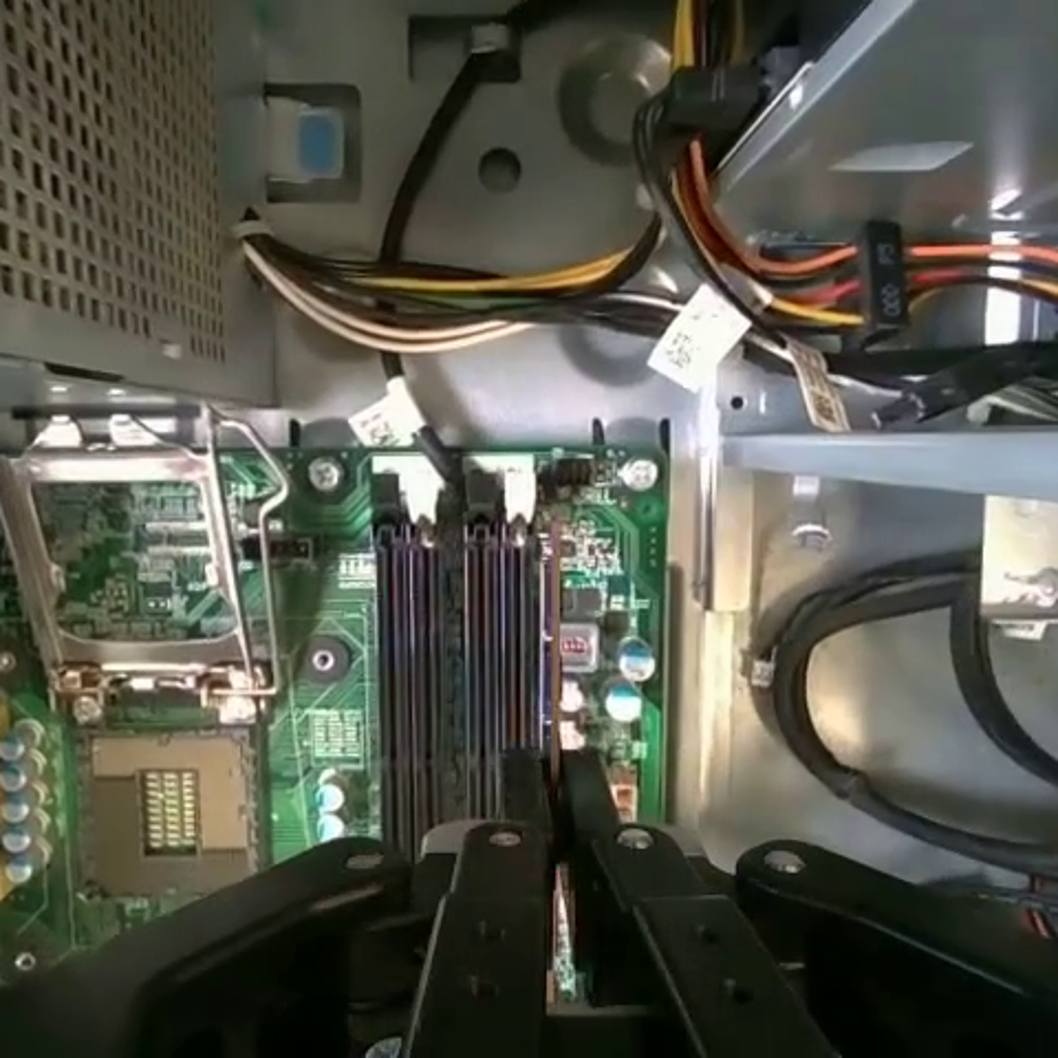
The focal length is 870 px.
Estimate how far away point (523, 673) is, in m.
0.20
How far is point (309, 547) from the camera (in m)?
0.20
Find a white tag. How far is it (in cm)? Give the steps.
Position in the image: (706, 329)
Edges: (669, 378), (728, 304)
Size in pixels = sqrt((728 - 669)**2 + (378 - 304)**2) = 95 px
Real size ~ 1.9 cm
Distance from the camera = focal length * real size / size in pixels = 870 * 1.9 / 95 = 17.4 cm
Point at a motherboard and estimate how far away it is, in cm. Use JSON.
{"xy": [95, 684], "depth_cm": 20.1}
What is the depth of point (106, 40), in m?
0.11
